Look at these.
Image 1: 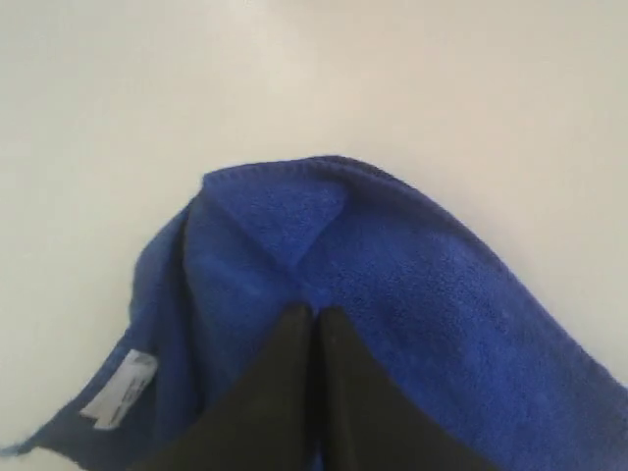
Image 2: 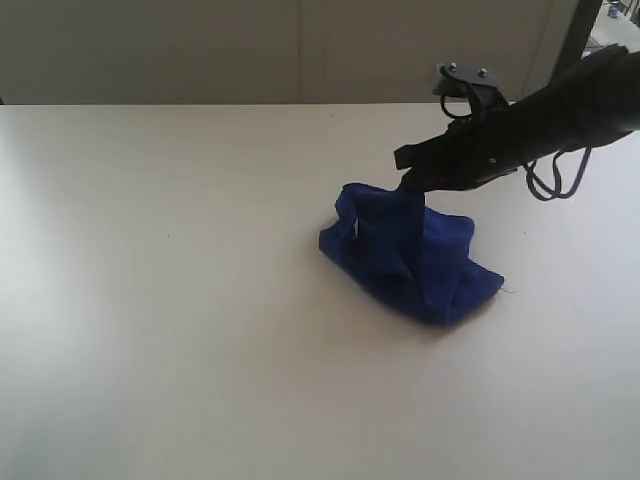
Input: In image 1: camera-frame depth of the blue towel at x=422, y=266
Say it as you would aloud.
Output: one hundred eighty millimetres
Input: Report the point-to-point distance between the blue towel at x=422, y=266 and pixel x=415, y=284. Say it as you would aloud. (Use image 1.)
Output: seven millimetres
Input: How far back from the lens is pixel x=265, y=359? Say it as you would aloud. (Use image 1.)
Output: eighty-nine millimetres
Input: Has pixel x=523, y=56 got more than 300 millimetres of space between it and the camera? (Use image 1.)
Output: no
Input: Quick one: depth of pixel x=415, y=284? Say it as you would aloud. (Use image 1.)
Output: one hundred seventy-eight millimetres
